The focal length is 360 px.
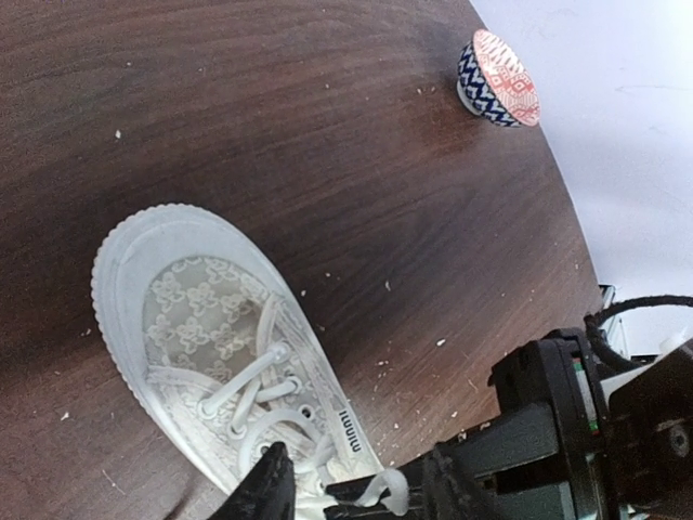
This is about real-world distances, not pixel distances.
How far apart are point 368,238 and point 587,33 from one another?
48.6 centimetres

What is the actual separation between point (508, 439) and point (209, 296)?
13.5 cm

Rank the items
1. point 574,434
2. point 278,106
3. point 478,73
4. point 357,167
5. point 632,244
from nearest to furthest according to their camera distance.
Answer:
point 574,434, point 278,106, point 357,167, point 478,73, point 632,244

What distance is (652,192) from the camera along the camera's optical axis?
423mm

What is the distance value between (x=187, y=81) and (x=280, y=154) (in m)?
0.082

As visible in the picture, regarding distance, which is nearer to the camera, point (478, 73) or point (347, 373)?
point (347, 373)

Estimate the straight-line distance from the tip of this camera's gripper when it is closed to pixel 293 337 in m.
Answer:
0.085

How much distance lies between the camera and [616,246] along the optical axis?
1.646 feet

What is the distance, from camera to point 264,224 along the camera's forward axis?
0.716 feet

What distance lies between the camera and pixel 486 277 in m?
0.331

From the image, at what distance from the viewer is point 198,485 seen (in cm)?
17.0

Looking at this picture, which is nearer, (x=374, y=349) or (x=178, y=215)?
(x=178, y=215)

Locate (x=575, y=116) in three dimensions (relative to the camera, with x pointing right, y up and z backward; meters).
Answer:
(0.340, 0.240, -0.461)

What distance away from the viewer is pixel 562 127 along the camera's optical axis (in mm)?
484

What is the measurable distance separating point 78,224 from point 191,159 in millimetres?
77

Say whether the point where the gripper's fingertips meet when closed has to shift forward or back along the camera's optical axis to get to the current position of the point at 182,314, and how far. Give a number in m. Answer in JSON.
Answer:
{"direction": "forward", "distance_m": 0.056}

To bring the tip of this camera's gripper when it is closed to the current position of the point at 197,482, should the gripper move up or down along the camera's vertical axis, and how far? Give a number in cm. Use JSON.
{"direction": "down", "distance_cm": 6.7}

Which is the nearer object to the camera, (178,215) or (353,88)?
(178,215)

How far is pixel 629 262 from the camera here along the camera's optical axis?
498mm

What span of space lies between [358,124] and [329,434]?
0.223 metres

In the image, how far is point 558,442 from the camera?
3.98 inches

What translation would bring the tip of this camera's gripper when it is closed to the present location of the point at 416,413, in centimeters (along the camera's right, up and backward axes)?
(4.5, -5.5, -16.9)

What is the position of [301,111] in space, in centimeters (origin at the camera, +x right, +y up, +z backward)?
(-3.9, 11.5, -24.4)

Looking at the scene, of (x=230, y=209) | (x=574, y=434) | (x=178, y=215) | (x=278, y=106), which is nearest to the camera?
(x=574, y=434)

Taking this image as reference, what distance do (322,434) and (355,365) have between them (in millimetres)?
79

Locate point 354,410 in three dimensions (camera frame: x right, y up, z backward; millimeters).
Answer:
(-1, -93, -234)

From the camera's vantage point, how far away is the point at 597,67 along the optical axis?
40.2cm
